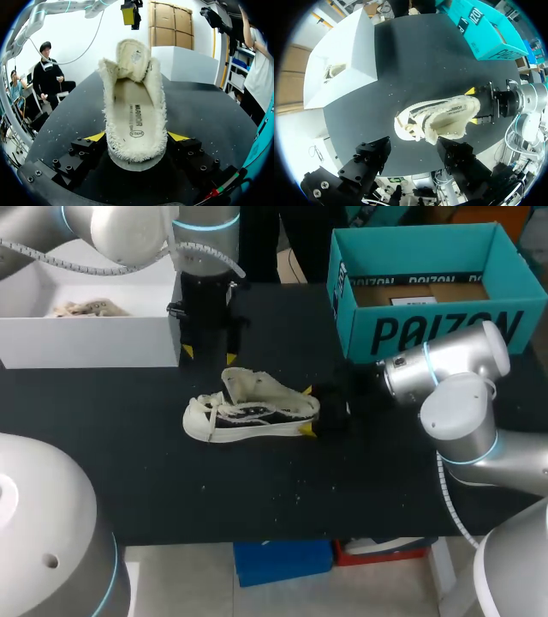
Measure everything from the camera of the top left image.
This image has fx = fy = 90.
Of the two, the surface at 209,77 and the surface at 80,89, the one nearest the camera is the surface at 80,89.
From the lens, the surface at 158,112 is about 9.8 cm away.
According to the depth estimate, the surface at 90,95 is 24.0 cm from the camera.
